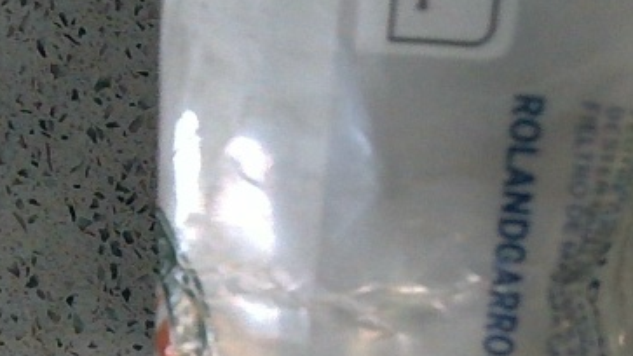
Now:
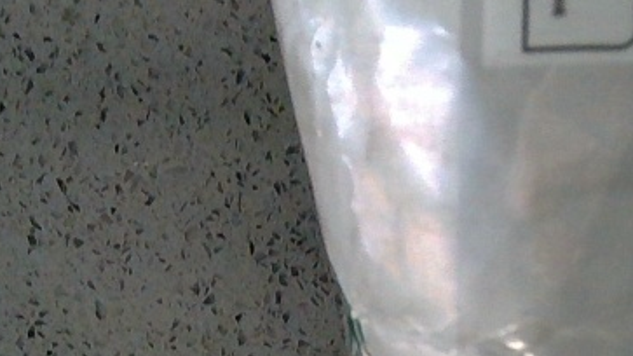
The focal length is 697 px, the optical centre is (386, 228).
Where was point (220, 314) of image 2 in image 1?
[47, 299]
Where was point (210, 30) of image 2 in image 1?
out of view
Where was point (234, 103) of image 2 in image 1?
[21, 31]
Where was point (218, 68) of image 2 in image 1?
out of view
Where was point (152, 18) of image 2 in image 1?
out of view
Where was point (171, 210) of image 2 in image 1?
out of view
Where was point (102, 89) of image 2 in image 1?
out of view
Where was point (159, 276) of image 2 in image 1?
out of view
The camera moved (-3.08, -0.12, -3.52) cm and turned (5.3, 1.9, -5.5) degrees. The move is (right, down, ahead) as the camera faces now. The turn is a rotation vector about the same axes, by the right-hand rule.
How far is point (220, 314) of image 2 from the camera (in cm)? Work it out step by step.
Same point in image 1: (47, 299)
Lens distortion: small
Corrected for the turn = (47, 299) rotated by (-5.3, -1.9, 5.5) degrees = (5, 332)
Shift in x = 5 − 220 = -215 px
Pixels from centre = 5 − 386 = -381 px
Depth = (focal length × move right − pixels from centre × move ahead) / shift = (697 × (-3.08) − (-381) × (-3.52)) / (-215) = (-2146.76 − 1341.12) / (-215) = -3487.88 / (-215) = 16.2 cm
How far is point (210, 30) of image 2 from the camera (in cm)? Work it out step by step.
Same point in image 1: out of view, so can't triangulate
Depth by eye ≈ 15.6 cm
